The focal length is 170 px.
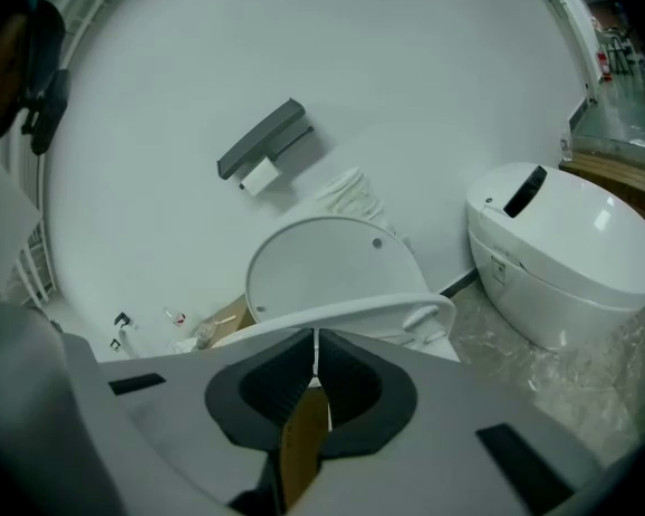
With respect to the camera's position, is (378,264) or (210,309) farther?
(210,309)

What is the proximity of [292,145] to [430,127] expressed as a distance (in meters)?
0.453

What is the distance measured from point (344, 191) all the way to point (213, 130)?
482 mm

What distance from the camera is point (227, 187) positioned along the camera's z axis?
1.570ft

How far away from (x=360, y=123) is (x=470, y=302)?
0.932 m

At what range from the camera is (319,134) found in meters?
0.426

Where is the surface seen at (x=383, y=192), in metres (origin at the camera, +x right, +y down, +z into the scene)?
(0.204, -0.215, 0.521)

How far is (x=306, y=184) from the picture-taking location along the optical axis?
19.69 inches

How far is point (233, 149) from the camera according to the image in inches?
15.67

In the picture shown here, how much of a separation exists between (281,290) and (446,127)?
715 mm

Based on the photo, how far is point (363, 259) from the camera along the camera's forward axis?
28.7 centimetres

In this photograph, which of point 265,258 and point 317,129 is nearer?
point 265,258

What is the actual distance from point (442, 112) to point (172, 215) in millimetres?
1040

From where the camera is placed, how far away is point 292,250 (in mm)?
287

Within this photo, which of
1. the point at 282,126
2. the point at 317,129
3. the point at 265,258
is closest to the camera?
the point at 265,258

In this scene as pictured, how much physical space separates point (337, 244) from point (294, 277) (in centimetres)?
10.3

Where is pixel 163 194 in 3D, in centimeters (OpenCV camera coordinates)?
(-59.4, -22.8, 45.8)

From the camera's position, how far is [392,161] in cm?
47.0

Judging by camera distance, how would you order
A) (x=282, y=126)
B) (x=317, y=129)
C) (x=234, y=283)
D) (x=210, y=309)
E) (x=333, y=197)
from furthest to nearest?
1. (x=210, y=309)
2. (x=234, y=283)
3. (x=317, y=129)
4. (x=282, y=126)
5. (x=333, y=197)

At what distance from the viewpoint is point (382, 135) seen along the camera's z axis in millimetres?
429

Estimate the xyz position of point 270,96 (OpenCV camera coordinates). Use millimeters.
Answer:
(-147, -463, 352)

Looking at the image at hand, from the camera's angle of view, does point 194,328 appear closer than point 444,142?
No

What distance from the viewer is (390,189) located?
51.5 centimetres
